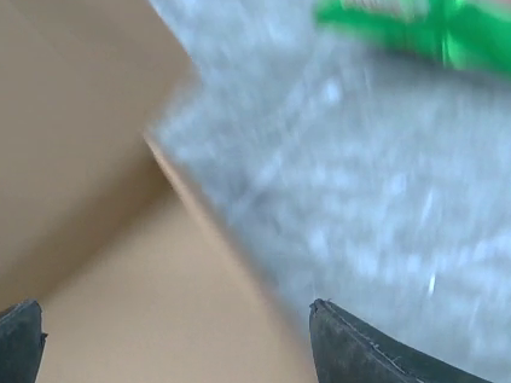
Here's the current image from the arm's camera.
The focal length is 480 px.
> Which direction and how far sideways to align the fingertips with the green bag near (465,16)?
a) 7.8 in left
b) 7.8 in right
b)
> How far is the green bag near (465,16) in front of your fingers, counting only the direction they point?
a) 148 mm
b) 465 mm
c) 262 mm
c)
